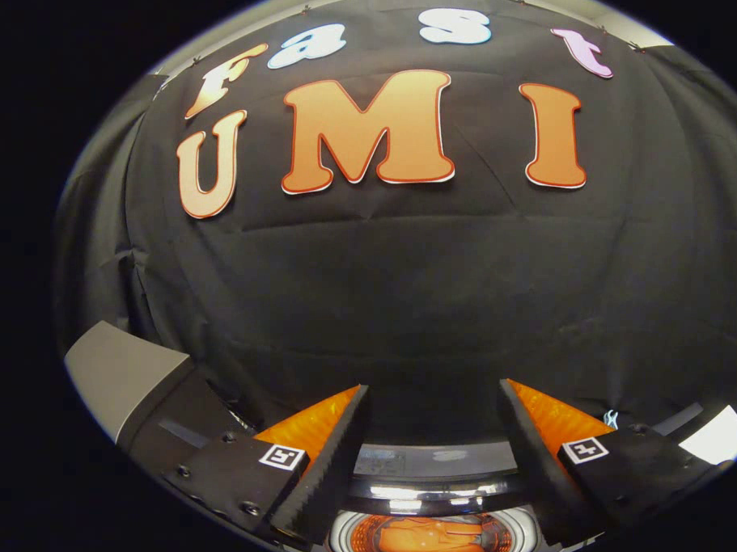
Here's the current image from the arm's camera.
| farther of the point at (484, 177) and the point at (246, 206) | the point at (246, 206) |
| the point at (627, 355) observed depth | 20.2 inches |
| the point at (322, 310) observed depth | 25.4 inches |
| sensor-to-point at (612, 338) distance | 20.1 inches |
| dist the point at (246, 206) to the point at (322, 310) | 14.3 inches |
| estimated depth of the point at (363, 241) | 22.1 inches |
